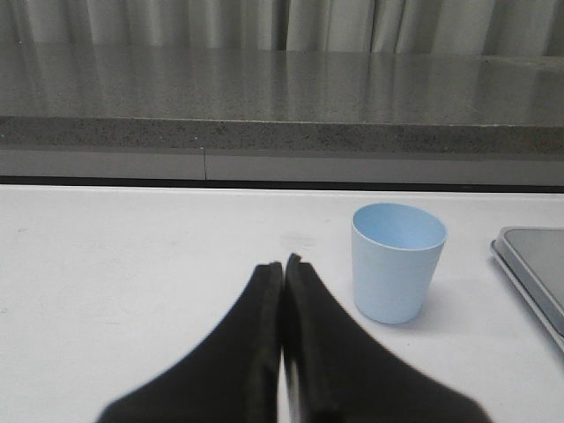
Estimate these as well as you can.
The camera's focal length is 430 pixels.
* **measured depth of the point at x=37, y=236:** 47 centimetres
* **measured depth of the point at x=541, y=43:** 107 centimetres
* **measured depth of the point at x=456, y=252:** 46 centimetres
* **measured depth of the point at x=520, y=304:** 39 centimetres
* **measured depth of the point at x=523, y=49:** 110 centimetres
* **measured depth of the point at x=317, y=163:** 58 centimetres
